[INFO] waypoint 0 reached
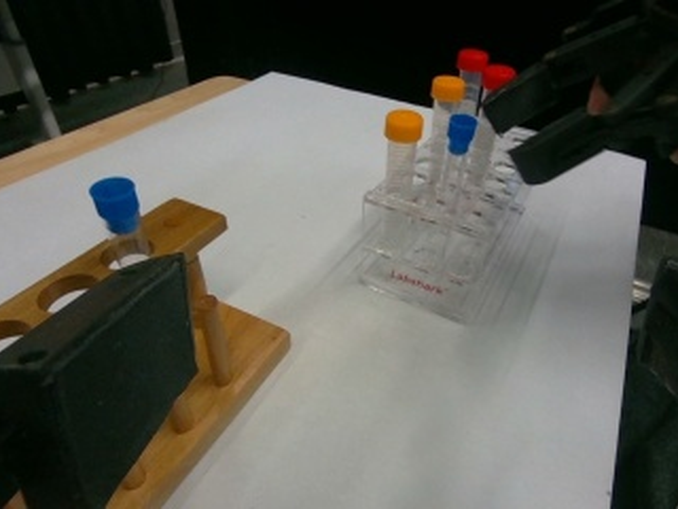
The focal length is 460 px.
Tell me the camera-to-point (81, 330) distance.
Estimated at 6.5 cm.
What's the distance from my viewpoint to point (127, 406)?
Approximately 7.2 cm.
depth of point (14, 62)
155.7 cm, roughly.
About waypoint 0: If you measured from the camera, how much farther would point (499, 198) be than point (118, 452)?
Point (499, 198) sits 21.7 cm further back.
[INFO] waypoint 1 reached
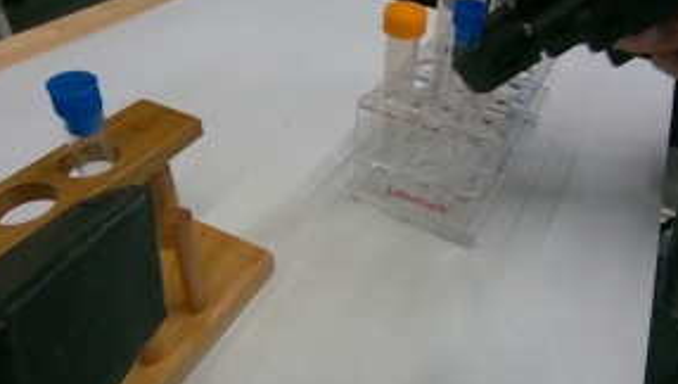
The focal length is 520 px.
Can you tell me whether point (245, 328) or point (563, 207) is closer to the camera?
The closer one is point (245, 328).
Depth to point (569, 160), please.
35.9 cm or so.
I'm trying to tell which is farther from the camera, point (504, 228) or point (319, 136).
Point (319, 136) sits farther back.
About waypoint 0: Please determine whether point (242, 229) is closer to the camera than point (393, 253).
No.
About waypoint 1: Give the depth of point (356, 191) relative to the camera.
Somewhere near 32.2 cm.
